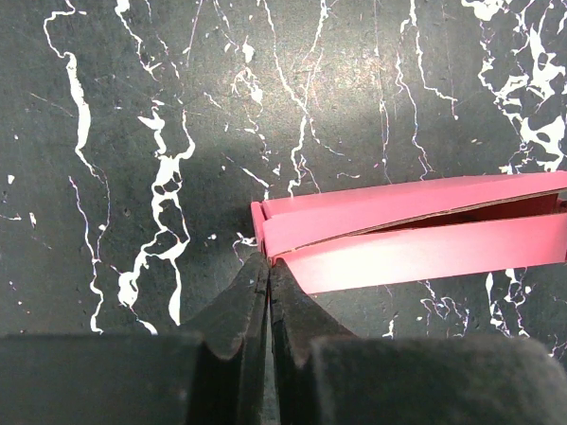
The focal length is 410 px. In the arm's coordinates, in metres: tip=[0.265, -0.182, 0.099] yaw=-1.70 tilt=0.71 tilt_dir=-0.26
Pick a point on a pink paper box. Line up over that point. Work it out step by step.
Pink paper box: at (403, 232)
Going straight down, the gripper lands at: (253, 222)
Offset right in the picture ≈ 0.051 m
Offset up in the picture ≈ 0.012 m (measured in the arm's xy plane; from this camera angle, the point appears below the landing spot)
Picture right, in the arm's axes = (cos(yaw), sin(yaw)) = (cos(-1.70), sin(-1.70)) = (-0.129, -0.992)
Picture up, in the arm's axes = (-sin(yaw), cos(yaw)) = (0.992, -0.129)
Move = offset right × picture right + offset up × picture up = 0.051 × (-0.129, -0.992) + 0.012 × (0.992, -0.129) = (0.005, -0.052) m
Goal = tip + move = (0.265, -0.182) + (0.005, -0.052) = (0.270, -0.234) m
Length of the move = √(0.005² + (-0.052)²) = 0.052 m
Already lined up (within 0.02 m)? 0.052 ≥ 0.02, so no
